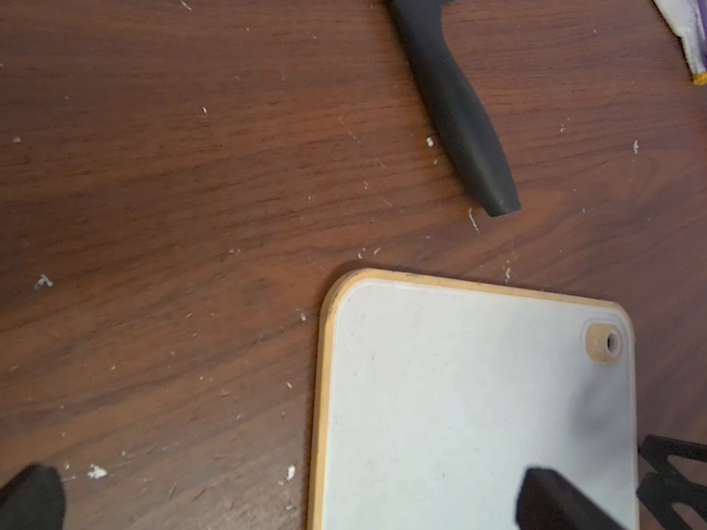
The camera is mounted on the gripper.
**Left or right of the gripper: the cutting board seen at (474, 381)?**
Right

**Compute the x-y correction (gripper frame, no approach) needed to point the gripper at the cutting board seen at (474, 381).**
Right 3.9 inches, then down 3.9 inches

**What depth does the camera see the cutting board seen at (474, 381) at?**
9.7 inches

